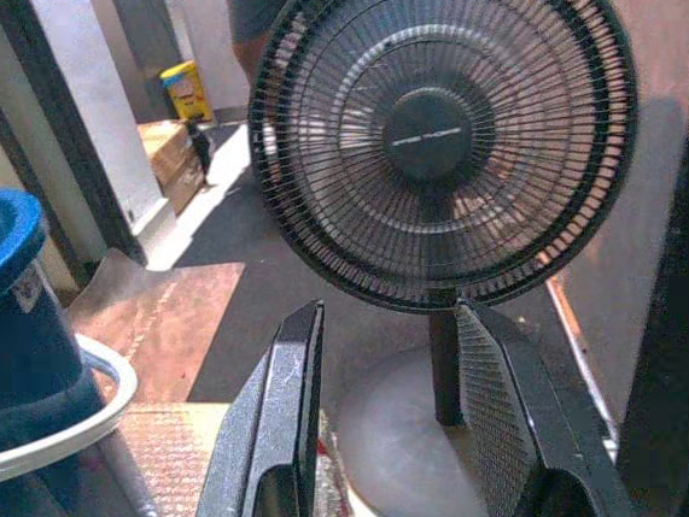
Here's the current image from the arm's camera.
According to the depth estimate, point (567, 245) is 44.7 cm from the camera.
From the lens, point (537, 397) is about 7.8 cm away.
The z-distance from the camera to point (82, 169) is 106.8 cm.
